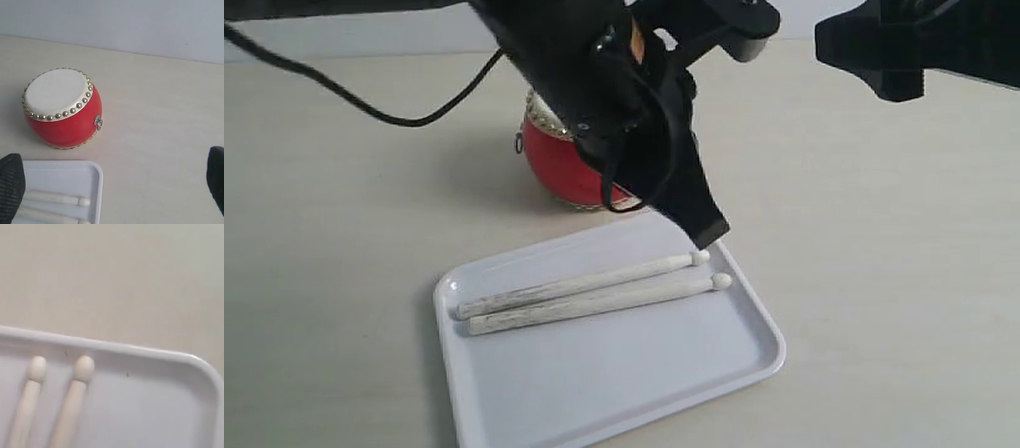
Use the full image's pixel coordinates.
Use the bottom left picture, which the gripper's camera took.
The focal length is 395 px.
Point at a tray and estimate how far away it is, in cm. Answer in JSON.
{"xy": [162, 434], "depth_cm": 26.6}
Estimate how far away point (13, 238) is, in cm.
29.3
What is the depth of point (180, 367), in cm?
26.7
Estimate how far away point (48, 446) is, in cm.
27.5
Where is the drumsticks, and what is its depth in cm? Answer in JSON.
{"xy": [75, 396], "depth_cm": 27.6}
